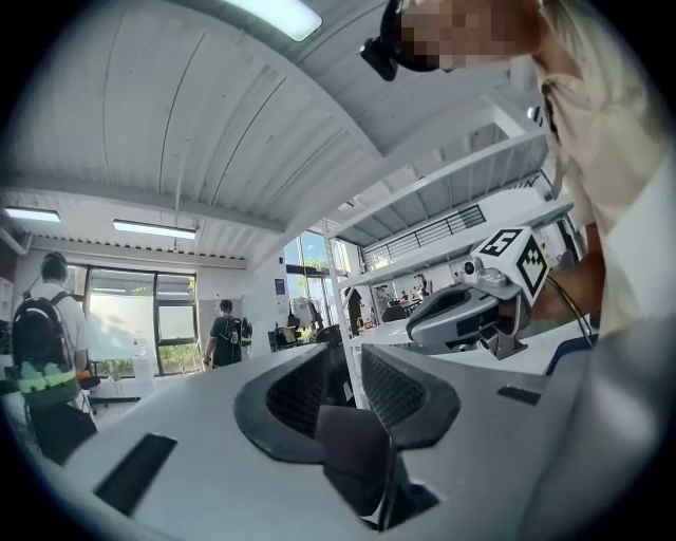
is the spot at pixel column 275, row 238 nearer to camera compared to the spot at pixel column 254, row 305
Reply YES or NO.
YES.
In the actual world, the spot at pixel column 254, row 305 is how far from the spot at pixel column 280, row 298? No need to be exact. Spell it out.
Eighty-five centimetres.
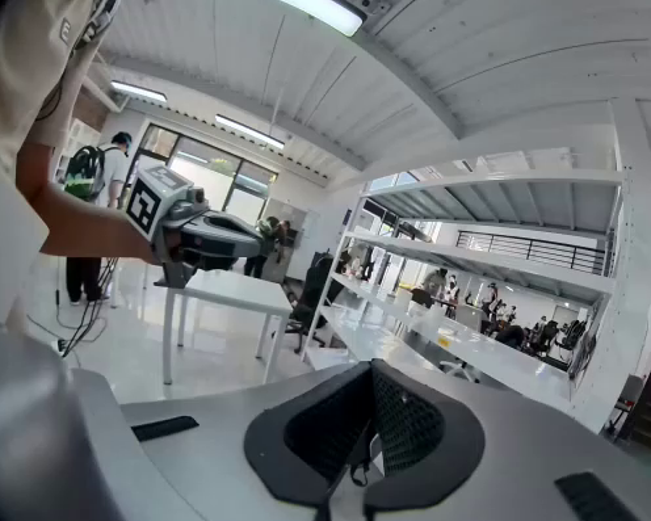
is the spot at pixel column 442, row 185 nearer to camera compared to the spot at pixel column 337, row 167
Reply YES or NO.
YES.
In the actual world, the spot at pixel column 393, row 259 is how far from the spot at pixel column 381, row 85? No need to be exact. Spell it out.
Five hundred sixty-four centimetres.
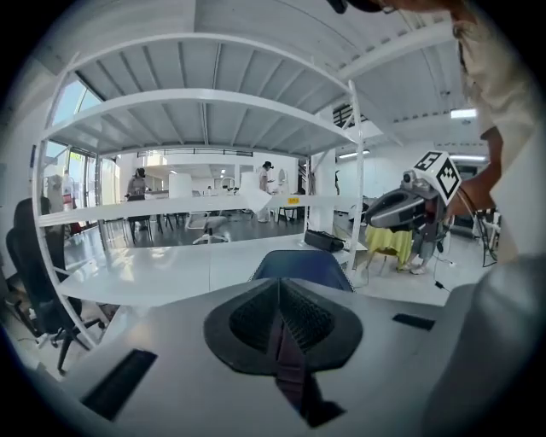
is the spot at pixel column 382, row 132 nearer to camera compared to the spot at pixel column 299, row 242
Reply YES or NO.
NO.
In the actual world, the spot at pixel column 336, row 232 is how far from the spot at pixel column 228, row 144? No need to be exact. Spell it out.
One hundred forty-nine centimetres.
